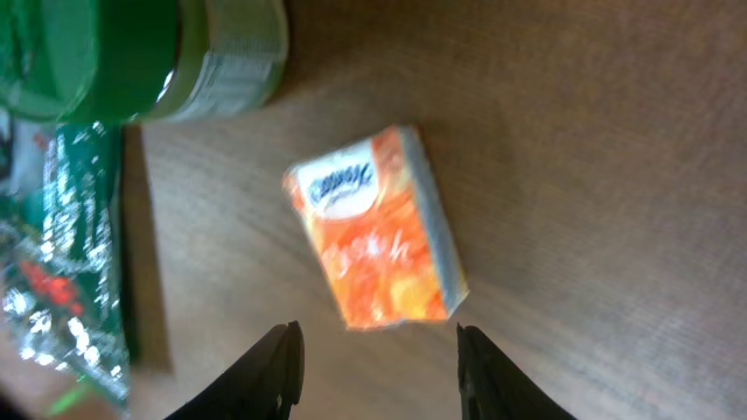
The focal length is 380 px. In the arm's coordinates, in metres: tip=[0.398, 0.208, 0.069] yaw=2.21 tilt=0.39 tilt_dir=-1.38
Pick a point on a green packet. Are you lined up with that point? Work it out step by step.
Green packet: at (61, 162)
Going straight down, the gripper lands at: (414, 274)
Error right in the picture ≈ -0.206 m
Error up in the picture ≈ 0.028 m
Picture right, in the arm's axes = (cos(yaw), sin(yaw)) = (cos(2.21), sin(2.21)) = (-0.597, 0.803)
Picture up, in the arm's axes = (-sin(yaw), cos(yaw)) = (-0.803, -0.597)
Move = error right · picture right + error up · picture up = -0.206 · (-0.597, 0.803) + 0.028 · (-0.803, -0.597) = (0.100, -0.182) m
Goal = tip + move = (0.398, 0.208) + (0.100, -0.182) = (0.498, 0.026) m
Distance to move = √(0.100² + (-0.182)²) = 0.208 m
Lined up (within 0.02 m)? 0.208 ≥ 0.02, so no
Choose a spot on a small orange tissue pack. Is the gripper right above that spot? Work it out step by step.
Small orange tissue pack: at (362, 190)
Going straight down, the gripper lands at: (414, 274)
Error right in the picture ≈ -0.019 m
Error up in the picture ≈ 0.029 m
Picture right, in the arm's axes = (cos(yaw), sin(yaw)) = (cos(2.21), sin(2.21)) = (-0.597, 0.803)
Picture up, in the arm's axes = (-sin(yaw), cos(yaw)) = (-0.803, -0.597)
Move = error right · picture right + error up · picture up = -0.019 · (-0.597, 0.803) + 0.029 · (-0.803, -0.597) = (-0.012, -0.033) m
Goal = tip + move = (0.398, 0.208) + (-0.012, -0.033) = (0.386, 0.175) m
Distance to move = √((-0.012)² + (-0.033)²) = 0.035 m
Lined up (within 0.02 m)? 0.035 ≥ 0.02, so no
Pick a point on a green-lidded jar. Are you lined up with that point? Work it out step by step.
Green-lidded jar: at (110, 60)
Going straight down, the gripper lands at: (414, 274)
Error right in the picture ≈ -0.069 m
Error up in the picture ≈ 0.070 m
Picture right, in the arm's axes = (cos(yaw), sin(yaw)) = (cos(2.21), sin(2.21)) = (-0.597, 0.803)
Picture up, in the arm's axes = (-sin(yaw), cos(yaw)) = (-0.803, -0.597)
Move = error right · picture right + error up · picture up = -0.069 · (-0.597, 0.803) + 0.070 · (-0.803, -0.597) = (-0.015, -0.097) m
Goal = tip + move = (0.398, 0.208) + (-0.015, -0.097) = (0.383, 0.111) m
Distance to move = √((-0.015)² + (-0.097)²) = 0.098 m
Lined up (within 0.02 m)? 0.098 ≥ 0.02, so no
